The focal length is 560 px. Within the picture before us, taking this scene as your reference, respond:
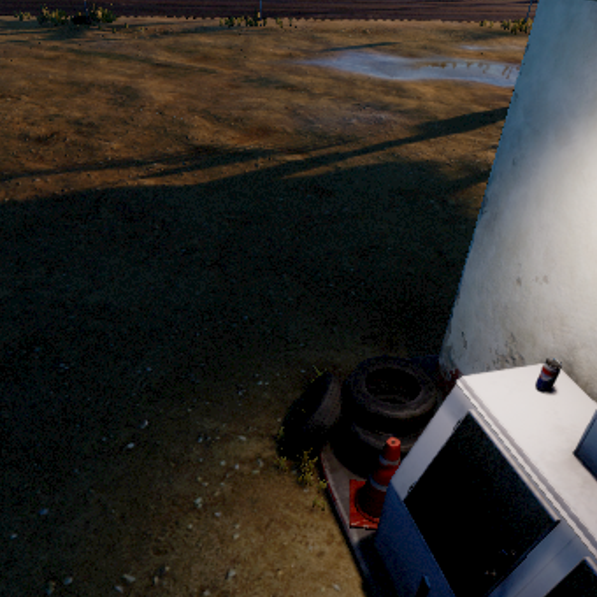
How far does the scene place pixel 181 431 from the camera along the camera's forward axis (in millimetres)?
4861

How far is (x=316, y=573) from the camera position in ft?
12.2

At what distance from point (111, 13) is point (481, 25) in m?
15.4

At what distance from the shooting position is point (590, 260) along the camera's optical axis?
3.01 meters

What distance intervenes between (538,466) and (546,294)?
115cm

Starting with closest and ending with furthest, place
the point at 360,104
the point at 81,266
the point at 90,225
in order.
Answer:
the point at 81,266 < the point at 90,225 < the point at 360,104

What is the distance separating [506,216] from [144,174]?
305 inches

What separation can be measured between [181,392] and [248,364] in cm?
75

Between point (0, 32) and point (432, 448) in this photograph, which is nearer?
point (432, 448)

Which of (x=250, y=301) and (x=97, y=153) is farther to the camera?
(x=97, y=153)

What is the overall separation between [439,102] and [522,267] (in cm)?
1275

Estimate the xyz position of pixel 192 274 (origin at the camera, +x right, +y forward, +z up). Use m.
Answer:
(-1.38, 7.29, 0.28)

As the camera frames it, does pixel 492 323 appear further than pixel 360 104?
No

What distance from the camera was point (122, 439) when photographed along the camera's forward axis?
4.79m

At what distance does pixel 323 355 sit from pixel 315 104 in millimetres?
10010

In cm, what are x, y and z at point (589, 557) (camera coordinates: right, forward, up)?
(120, 225, -107)

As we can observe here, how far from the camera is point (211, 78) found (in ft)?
52.9

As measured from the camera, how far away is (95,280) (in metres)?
7.05

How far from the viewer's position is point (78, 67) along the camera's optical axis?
53.3 ft

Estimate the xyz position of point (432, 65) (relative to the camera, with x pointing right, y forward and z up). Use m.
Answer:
(4.33, 19.04, 7.43)

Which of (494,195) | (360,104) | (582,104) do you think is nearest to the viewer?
(582,104)

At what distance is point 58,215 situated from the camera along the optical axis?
28.2ft

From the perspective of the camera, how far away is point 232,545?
386 centimetres
